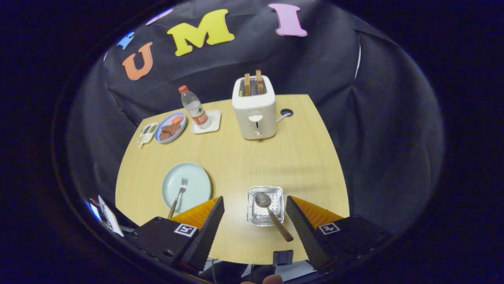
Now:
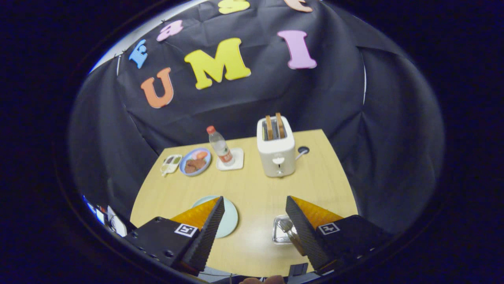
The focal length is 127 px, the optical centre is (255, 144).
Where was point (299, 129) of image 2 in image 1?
[283, 92]
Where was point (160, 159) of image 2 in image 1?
[138, 131]
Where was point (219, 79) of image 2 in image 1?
[200, 45]
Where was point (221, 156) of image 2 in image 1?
[194, 117]
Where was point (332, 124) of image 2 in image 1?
[320, 93]
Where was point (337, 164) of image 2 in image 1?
[323, 131]
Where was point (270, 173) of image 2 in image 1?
[247, 135]
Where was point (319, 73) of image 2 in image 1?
[309, 43]
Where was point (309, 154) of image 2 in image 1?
[293, 117]
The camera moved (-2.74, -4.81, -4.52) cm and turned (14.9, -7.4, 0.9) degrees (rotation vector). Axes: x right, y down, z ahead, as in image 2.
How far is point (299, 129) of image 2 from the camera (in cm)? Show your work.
Same point in image 1: (283, 92)
Lens distortion: too large to triangulate
Depth: about 80.3 cm
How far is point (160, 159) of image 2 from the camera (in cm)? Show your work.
Same point in image 1: (138, 131)
Lens distortion: too large to triangulate
Depth: about 73.3 cm
